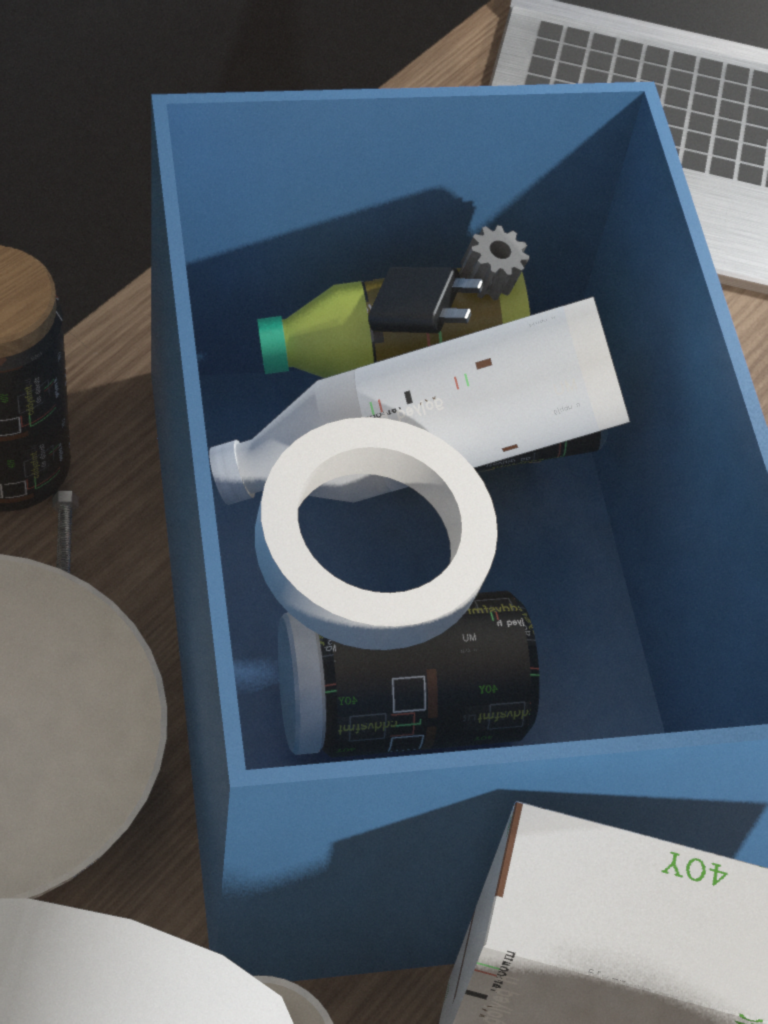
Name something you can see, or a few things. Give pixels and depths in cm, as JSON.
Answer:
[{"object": "gear", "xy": [494, 261], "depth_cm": 96.2}, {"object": "bottle", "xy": [453, 400], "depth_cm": 88.0}]

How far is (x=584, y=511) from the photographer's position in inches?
42.17

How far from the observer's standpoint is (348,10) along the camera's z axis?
5.339 ft

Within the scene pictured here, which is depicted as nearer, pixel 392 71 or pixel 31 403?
pixel 31 403

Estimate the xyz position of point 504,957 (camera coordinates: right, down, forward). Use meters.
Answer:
(0.046, 0.170, 0.708)

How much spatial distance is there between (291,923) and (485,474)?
33.5 centimetres

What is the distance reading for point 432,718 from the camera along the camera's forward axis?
920mm

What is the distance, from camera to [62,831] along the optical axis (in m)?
0.918

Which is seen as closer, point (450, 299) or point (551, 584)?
point (450, 299)

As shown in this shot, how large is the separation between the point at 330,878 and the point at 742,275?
1.803 feet

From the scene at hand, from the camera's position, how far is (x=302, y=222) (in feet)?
3.287

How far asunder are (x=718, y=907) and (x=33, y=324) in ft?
1.439

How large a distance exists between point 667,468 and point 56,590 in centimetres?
32.2

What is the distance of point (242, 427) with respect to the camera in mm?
1079

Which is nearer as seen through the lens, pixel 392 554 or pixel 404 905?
pixel 404 905

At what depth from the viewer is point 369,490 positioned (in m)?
0.904

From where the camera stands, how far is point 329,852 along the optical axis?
2.546 ft

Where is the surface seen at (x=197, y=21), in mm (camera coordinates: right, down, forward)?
(-145, -381, 1439)
